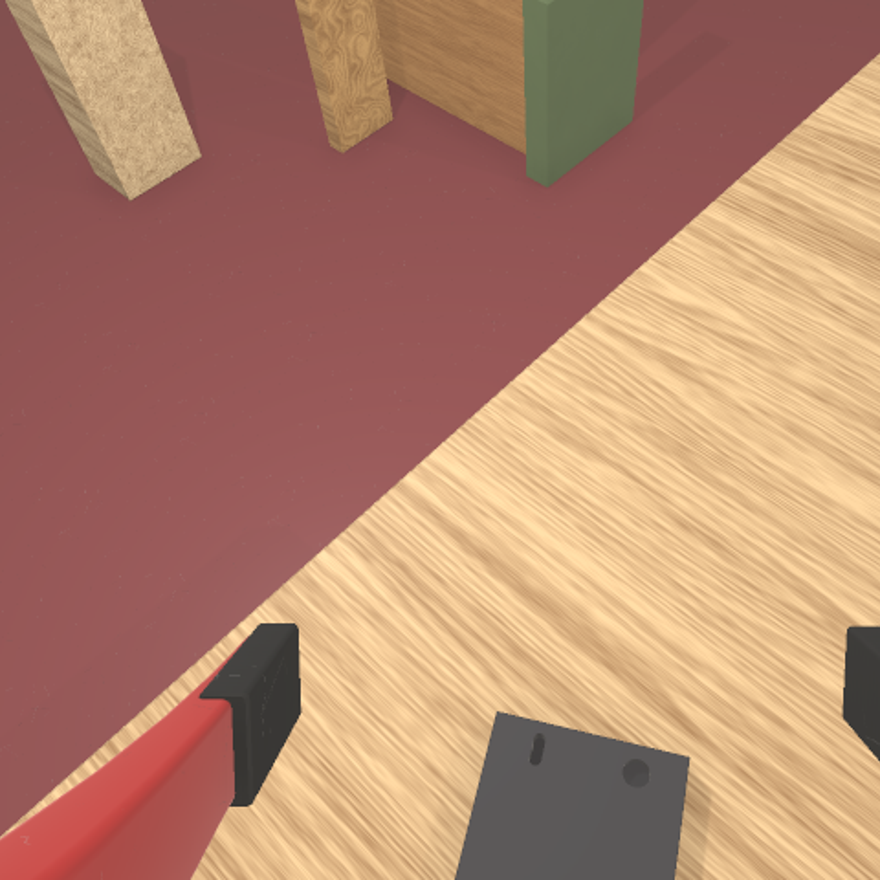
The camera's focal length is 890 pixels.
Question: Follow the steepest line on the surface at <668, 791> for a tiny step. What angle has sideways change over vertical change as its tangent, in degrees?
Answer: 90

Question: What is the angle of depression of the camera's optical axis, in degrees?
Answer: 55

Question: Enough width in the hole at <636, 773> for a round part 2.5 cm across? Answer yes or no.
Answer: No

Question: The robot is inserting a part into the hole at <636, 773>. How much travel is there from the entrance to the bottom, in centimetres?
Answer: 0.4

